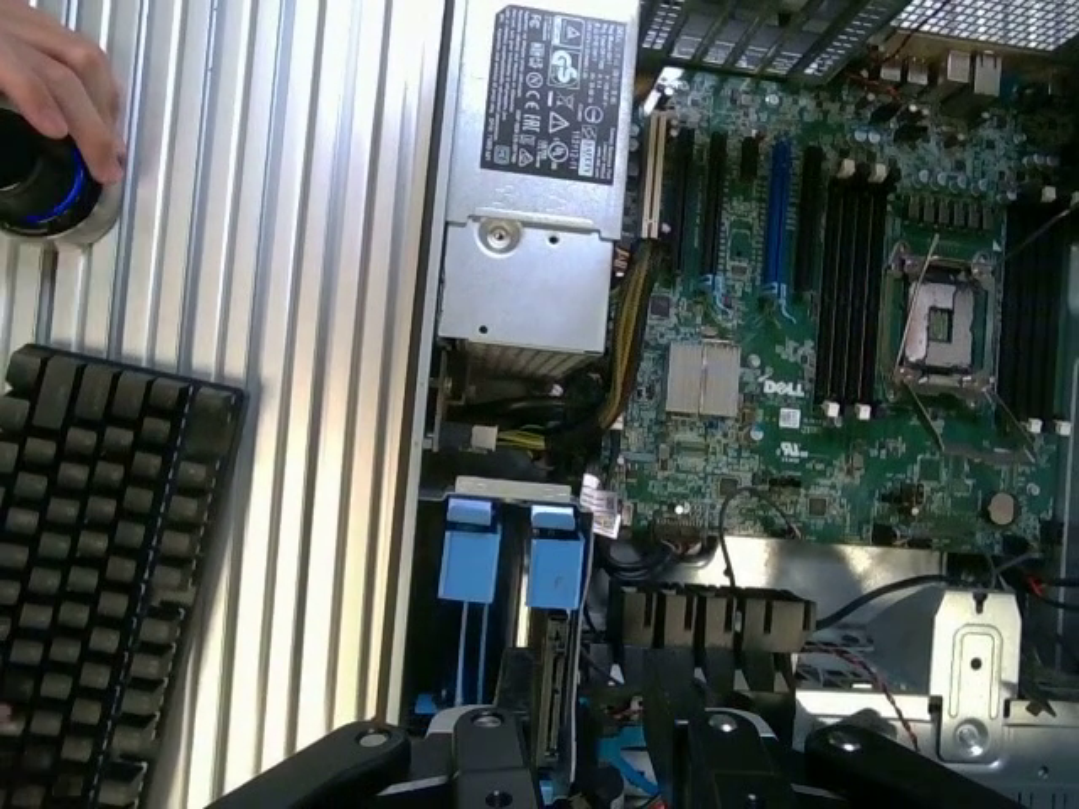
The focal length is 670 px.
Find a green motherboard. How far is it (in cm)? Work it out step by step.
Pixel: (934, 467)
Opposite edges: (835, 541), (868, 92)
Apparent size = sqrt((868 - 835)**2 + (541 - 92)**2) = 450 px
Real size ~ 27.9 cm
Distance from the camera = focal length * real size / apparent size = 670 * 27.9 / 450 = 41.5 cm
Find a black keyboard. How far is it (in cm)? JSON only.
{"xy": [118, 454], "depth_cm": 35.5}
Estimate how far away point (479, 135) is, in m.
0.242
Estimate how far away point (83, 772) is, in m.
0.348
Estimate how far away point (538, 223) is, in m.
0.244
